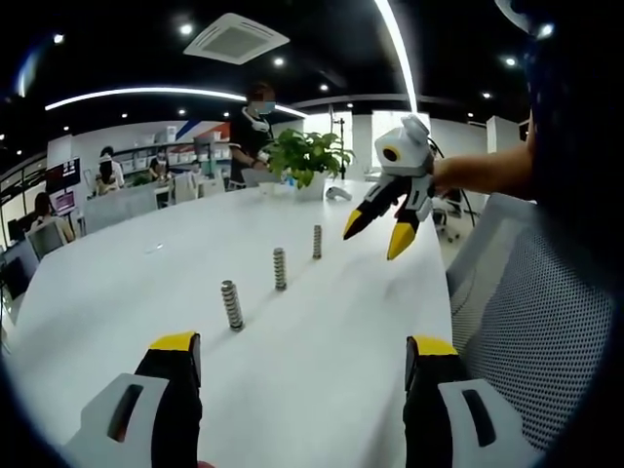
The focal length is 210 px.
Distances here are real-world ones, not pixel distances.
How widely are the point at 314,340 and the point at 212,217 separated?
60.4 centimetres

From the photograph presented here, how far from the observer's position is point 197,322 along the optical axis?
7.98 inches

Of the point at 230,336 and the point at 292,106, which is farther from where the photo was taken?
the point at 292,106

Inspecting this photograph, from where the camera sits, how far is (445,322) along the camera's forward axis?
0.195m

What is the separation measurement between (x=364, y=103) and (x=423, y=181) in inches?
215.05

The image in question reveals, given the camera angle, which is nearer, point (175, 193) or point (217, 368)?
point (217, 368)

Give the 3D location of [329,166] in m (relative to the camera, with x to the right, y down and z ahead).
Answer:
(0.093, -0.329, 0.855)

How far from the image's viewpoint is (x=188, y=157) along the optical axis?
398.3 centimetres

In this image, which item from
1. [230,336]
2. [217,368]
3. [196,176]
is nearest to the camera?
[217,368]

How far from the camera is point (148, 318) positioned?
0.193 metres

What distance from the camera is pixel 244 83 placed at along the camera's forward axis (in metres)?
3.270

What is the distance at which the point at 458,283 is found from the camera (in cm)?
27.7

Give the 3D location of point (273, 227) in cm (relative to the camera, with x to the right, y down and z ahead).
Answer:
(-9.0, -3.7, 53.8)

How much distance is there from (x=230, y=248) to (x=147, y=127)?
5.118 m

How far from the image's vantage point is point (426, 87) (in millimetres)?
2863

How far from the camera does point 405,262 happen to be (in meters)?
0.340

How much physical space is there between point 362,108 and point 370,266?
17.989ft
